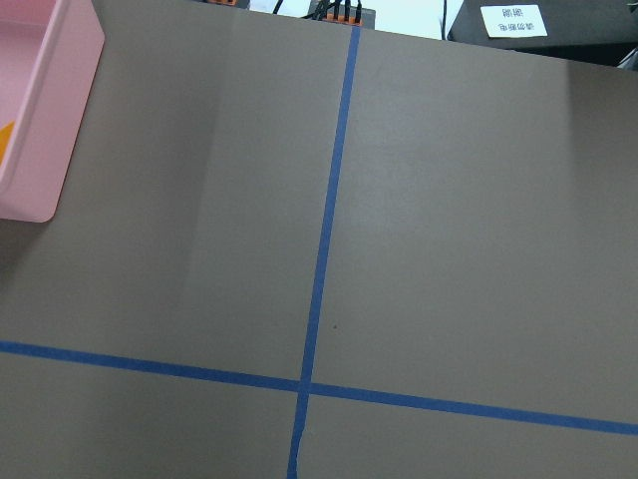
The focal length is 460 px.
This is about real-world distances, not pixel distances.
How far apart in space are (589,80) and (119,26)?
0.542 m

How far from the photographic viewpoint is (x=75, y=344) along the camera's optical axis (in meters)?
0.412

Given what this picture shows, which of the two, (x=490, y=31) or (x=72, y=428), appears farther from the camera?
(x=490, y=31)

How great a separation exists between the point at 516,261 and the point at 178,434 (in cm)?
35.9

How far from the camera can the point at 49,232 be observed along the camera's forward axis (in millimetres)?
440

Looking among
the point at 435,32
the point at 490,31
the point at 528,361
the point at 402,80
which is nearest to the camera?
the point at 528,361

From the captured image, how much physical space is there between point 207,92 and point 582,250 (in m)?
0.428

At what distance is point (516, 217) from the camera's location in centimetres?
48.1

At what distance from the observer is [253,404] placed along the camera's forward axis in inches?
16.11

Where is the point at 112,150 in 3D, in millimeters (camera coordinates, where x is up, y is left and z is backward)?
(89, 212, -468)

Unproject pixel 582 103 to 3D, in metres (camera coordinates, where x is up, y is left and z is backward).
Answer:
(0.154, -0.301, -0.528)

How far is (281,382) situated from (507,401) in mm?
210

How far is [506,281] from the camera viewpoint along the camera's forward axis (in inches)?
18.09

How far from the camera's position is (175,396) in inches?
16.00

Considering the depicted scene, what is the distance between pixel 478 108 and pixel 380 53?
12.8cm

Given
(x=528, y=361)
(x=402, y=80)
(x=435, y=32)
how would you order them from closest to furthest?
(x=528, y=361) < (x=402, y=80) < (x=435, y=32)

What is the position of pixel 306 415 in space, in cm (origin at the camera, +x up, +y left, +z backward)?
(-15.8, 1.2, -41.0)

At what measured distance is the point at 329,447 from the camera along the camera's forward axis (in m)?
0.404

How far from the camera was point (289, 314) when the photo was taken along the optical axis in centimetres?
43.4

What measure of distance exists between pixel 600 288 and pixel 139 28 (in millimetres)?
565

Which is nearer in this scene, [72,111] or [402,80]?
[72,111]

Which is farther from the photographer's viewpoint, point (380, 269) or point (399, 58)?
point (399, 58)

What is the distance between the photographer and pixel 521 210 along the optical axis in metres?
0.483
